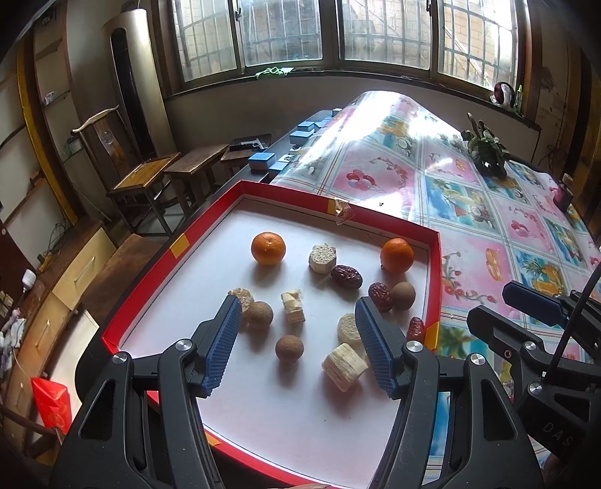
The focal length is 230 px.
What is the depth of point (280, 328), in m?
0.186
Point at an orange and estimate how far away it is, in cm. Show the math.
Pixel: (268, 246)
Endpoints: (251, 248), (285, 248)
Apparent size = 285 - 251 = 34 px
Real size ≈ 3.3 cm
Distance from the camera = focal length · real size / apparent size = 230 · 3.3 / 34 = 22.3 cm
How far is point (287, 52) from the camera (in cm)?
116.7
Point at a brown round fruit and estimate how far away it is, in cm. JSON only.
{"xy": [289, 347], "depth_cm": 15.4}
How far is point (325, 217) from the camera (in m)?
0.279
